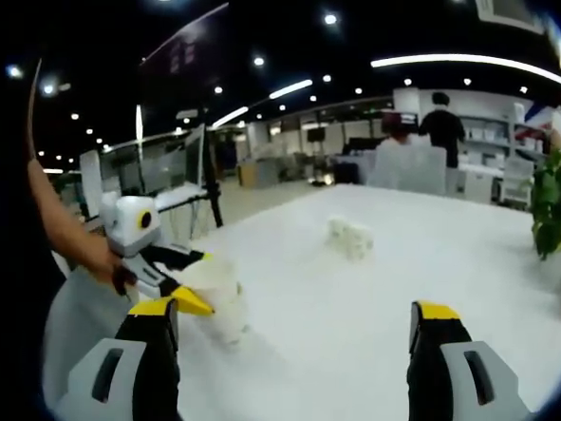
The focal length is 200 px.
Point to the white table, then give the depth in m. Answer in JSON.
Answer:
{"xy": [376, 306], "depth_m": 0.285}

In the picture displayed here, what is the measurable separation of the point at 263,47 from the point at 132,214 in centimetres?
365.2

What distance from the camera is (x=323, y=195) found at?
1.040 metres

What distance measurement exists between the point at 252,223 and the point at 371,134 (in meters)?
5.500

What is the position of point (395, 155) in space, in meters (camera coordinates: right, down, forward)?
(0.660, -0.324, 0.999)

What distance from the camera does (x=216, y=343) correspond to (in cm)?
25.3

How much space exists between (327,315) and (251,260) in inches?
10.20

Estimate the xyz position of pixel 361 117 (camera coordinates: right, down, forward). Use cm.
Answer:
(228.6, -269.9, 502.2)

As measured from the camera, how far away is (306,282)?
0.386 metres

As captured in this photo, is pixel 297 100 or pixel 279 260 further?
pixel 297 100

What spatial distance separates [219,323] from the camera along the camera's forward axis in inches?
8.50

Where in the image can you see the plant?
(553, 207)

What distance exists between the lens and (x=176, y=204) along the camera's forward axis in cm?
62.9

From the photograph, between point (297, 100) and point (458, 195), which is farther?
point (297, 100)

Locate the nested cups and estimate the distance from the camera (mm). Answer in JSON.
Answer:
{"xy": [221, 306], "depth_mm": 205}

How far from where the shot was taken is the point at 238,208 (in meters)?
4.154

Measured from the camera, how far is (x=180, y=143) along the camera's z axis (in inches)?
240.77

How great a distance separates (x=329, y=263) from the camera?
0.438 m

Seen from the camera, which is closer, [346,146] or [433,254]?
[433,254]

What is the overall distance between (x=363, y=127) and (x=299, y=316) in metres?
5.916
